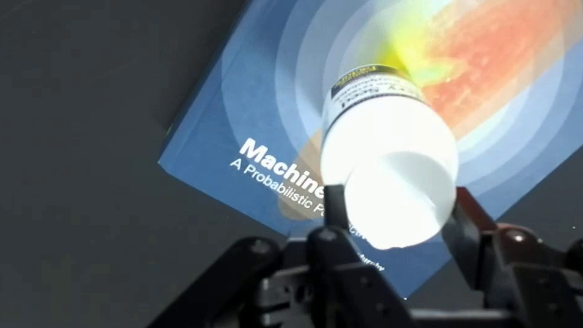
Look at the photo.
Comparing the label seen at (373, 87) with the white cap seen at (403, 203), the object at greater depth is the label.
A straight line from the white cap seen at (403, 203) to the label seen at (373, 87) would be 0.053 m long.
The distance from pixel (267, 166) to pixel (232, 67) is 0.067 m.
The estimated depth of pixel (251, 173) from the camera is 0.288 m.
The estimated distance from pixel (332, 234) to pixel (202, 302) is 0.042 m.
The z-distance from the camera to pixel (202, 302) is 0.099 m.
From the viewpoint of this photo, pixel (246, 77) is 0.255 m away.
